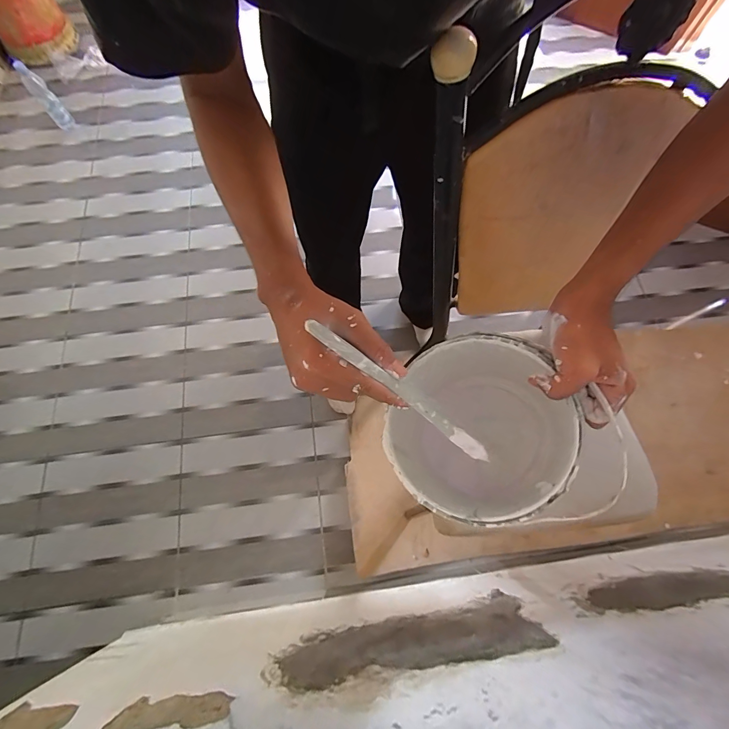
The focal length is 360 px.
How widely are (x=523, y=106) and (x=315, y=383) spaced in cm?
37.4

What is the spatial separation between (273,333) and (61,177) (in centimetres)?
129.1

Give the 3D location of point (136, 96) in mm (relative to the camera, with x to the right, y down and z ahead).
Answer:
(-1103, -1296, 1726)

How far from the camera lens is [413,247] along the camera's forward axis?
3.087 feet

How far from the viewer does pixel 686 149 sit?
1.050ft

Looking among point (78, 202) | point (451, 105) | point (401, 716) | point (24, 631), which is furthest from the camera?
point (78, 202)

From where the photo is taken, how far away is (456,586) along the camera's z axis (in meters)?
0.90

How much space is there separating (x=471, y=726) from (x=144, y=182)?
1954 mm

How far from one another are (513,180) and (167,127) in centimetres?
185.3

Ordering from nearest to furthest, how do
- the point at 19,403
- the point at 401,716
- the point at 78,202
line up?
the point at 401,716 < the point at 19,403 < the point at 78,202

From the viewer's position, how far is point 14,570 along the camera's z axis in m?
1.01

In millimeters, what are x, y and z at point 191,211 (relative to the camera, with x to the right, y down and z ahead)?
(-696, -613, 1432)

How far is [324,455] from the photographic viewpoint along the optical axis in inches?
43.89

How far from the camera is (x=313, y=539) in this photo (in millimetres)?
1046

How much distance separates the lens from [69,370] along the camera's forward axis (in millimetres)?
1226

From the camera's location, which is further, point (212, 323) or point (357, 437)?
point (212, 323)

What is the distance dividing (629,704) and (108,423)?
4.517ft

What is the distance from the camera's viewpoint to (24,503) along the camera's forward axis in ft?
3.55

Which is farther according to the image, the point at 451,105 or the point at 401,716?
the point at 401,716

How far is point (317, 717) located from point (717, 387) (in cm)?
153.1

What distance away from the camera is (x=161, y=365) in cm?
122.2

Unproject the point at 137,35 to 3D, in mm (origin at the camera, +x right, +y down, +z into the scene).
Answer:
(-164, -237, 257)

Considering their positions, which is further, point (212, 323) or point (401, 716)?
point (212, 323)
